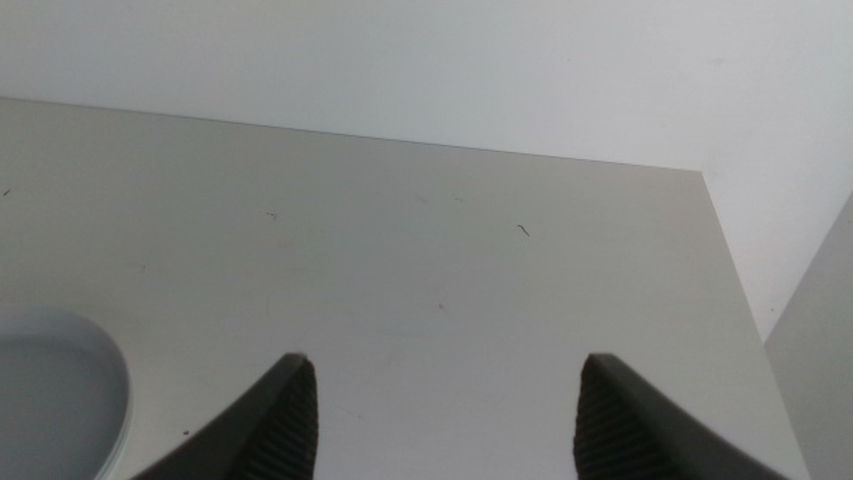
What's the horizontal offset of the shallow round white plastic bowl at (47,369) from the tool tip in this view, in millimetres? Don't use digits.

Left by two hundred forty millimetres.

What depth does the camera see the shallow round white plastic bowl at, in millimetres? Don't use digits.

Four hundred one millimetres.

